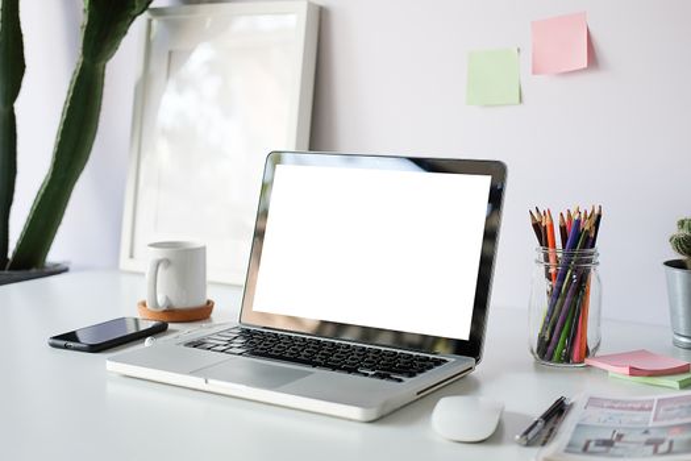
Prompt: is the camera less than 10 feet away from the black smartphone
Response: yes

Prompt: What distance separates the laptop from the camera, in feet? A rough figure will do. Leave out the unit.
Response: 5

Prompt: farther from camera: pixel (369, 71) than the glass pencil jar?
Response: yes

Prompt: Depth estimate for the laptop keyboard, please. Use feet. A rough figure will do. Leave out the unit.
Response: 4

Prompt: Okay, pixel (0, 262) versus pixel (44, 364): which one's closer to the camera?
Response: pixel (44, 364)

